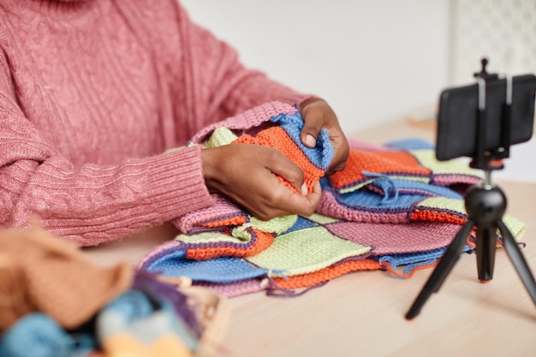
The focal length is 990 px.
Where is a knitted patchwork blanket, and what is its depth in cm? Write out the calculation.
Position in the image: (344, 225)
Opposite edges: (142, 259), (515, 218)
Size in pixels = √((515 − 142)² + (259 − 218)²) = 375 px
Real size ≈ 41.2 cm
Distance = focal length × real size ÷ size in pixels = 990 × 41.2 ÷ 375 = 108.8 cm
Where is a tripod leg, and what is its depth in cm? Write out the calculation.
Position in the image: (441, 270)
Opposite edges: (409, 318), (473, 222)
Size in pixels = √((473 − 409)² + (318 − 222)²) = 115 px
Real size ≈ 10.7 cm
Distance = focal length × real size ÷ size in pixels = 990 × 10.7 ÷ 115 = 92.1 cm
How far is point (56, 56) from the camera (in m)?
1.230
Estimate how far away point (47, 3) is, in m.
1.211
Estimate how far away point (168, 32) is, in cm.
135.8
